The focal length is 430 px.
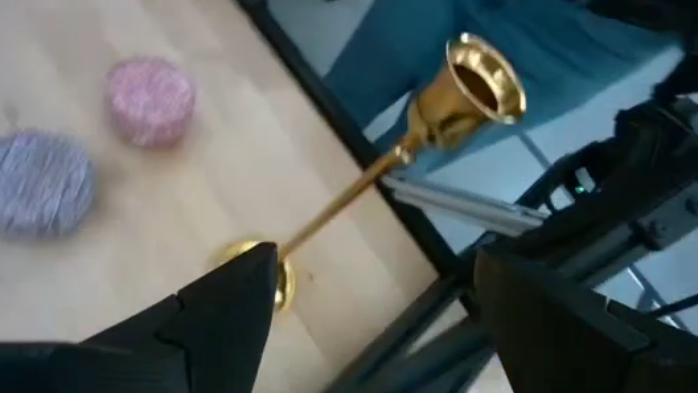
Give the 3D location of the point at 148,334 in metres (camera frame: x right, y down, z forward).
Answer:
(-0.029, 0.020, 0.060)

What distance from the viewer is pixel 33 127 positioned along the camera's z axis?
0.299 metres

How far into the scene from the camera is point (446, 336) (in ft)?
0.903

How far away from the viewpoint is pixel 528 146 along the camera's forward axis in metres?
2.090

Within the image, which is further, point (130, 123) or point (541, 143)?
point (541, 143)

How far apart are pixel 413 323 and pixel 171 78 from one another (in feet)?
0.913

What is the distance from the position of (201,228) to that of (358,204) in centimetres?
15.0

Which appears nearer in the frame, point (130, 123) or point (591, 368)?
point (591, 368)

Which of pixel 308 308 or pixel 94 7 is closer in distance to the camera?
pixel 308 308

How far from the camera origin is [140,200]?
0.313m

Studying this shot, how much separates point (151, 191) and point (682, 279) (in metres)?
2.686

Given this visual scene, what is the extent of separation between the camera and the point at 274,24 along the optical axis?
1.519 ft

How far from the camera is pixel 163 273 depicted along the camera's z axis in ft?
0.979

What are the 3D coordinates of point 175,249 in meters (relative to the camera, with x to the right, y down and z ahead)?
(-0.128, 0.039, 0.310)

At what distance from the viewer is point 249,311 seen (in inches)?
3.27

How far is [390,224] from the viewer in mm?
417

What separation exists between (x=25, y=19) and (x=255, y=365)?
15.25 inches

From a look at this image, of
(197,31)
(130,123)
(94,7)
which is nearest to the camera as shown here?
(130,123)

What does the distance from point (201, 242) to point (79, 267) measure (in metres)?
0.081

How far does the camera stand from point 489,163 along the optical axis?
189.2cm

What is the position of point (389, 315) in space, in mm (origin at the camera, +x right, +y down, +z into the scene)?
(34, 102, 371)

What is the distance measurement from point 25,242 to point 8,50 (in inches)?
6.25

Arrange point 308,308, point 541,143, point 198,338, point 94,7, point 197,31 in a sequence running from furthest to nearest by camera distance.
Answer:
point 541,143 > point 197,31 > point 94,7 > point 308,308 > point 198,338
